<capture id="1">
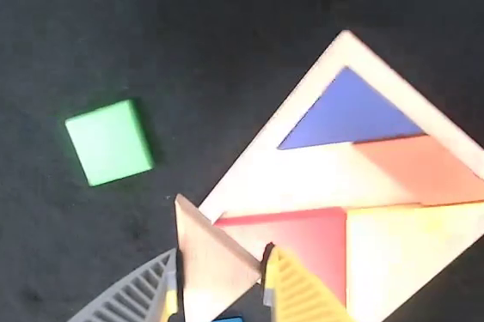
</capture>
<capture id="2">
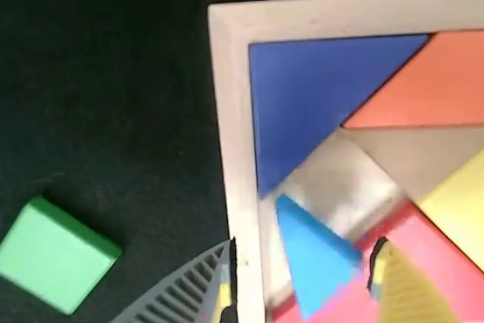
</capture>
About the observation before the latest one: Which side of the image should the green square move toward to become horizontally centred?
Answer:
right
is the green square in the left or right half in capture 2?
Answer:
left
